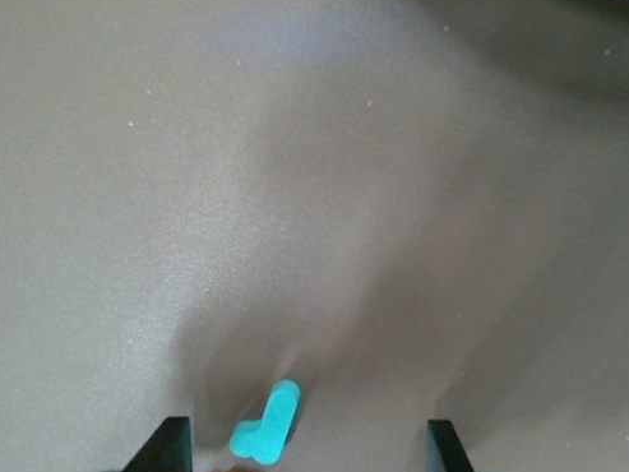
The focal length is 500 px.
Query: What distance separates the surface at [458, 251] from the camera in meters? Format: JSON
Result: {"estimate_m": 0.14}
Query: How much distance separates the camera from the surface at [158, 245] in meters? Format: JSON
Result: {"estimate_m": 0.15}
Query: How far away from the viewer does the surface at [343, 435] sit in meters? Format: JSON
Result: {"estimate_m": 0.15}
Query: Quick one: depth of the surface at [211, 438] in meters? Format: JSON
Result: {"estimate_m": 0.16}
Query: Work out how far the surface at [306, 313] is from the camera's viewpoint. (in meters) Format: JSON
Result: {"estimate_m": 0.15}
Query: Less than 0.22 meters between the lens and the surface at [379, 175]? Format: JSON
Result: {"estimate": true}
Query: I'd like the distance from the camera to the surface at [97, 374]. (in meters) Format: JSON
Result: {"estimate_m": 0.16}
